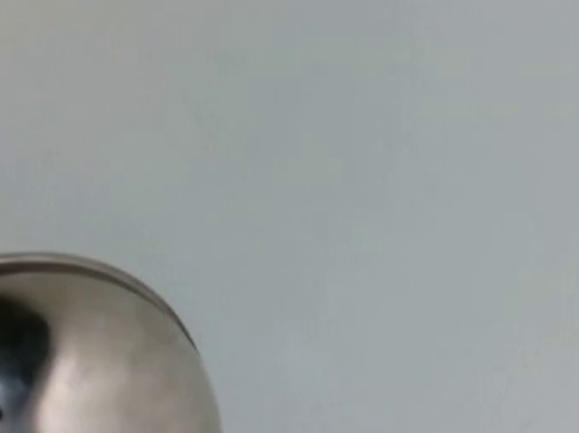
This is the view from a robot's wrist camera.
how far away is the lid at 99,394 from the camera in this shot Approximately 41.8 centimeters.
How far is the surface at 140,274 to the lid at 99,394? I get 23.0 centimeters.
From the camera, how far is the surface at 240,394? It's about 61.6 centimeters away.
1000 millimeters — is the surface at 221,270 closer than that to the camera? yes
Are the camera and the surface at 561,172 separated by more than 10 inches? yes
